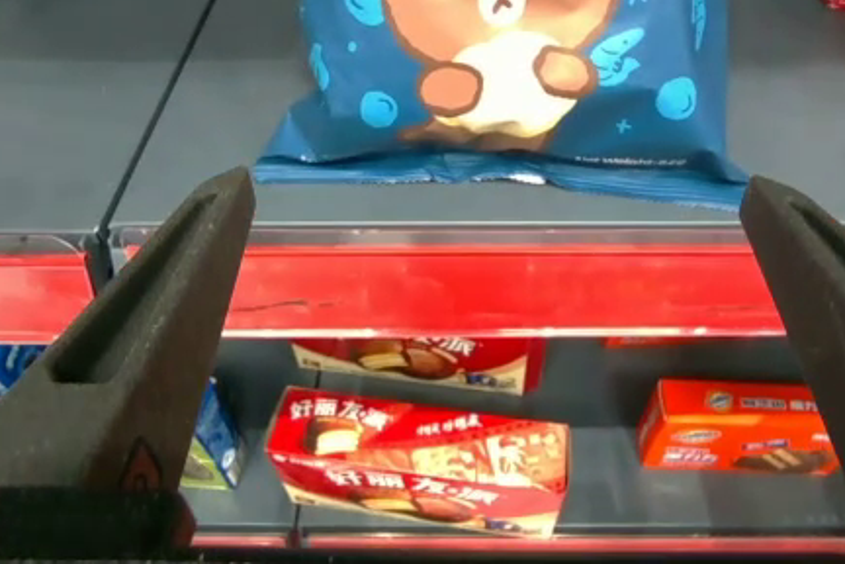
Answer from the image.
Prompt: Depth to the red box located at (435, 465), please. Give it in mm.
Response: 461 millimeters.

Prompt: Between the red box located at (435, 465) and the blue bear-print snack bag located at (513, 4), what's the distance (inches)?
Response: 14.2 inches.

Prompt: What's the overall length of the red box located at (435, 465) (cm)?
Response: 21.7 centimeters.

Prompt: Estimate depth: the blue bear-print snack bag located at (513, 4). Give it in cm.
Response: 19.7 centimeters.

